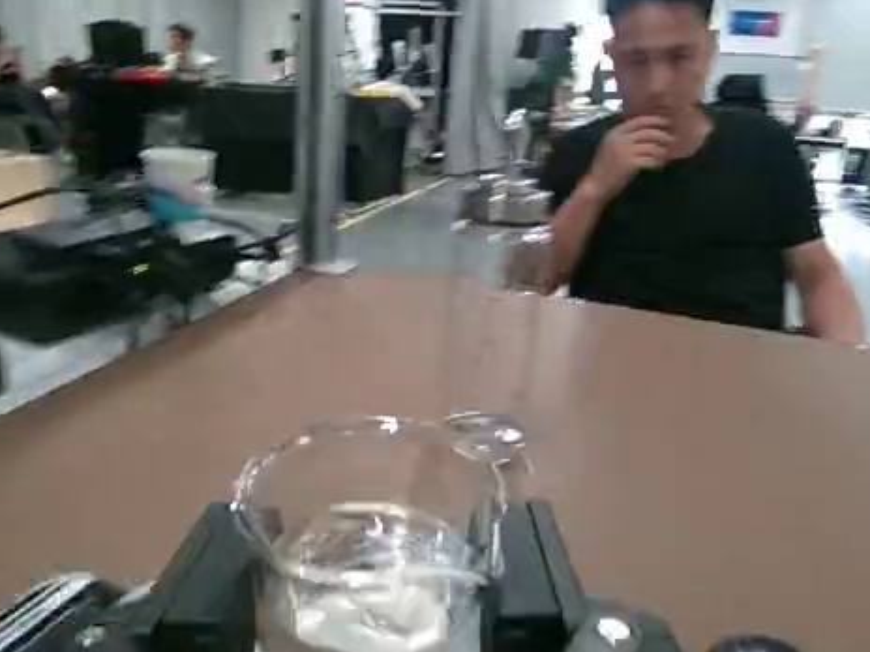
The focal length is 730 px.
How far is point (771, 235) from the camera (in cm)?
122.8
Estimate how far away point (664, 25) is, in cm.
110.5
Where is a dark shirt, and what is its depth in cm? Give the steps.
Pixel: (689, 242)
Edge pixels: (616, 197), (818, 230)
Span in pixels = √((818 − 616)² + (230 − 197)²) = 205 px
True span ≈ 34.5 cm
Depth = focal length × true span ÷ span in pixels = 730 × 34.5 ÷ 205 = 122.9 cm
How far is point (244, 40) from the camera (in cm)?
591.5
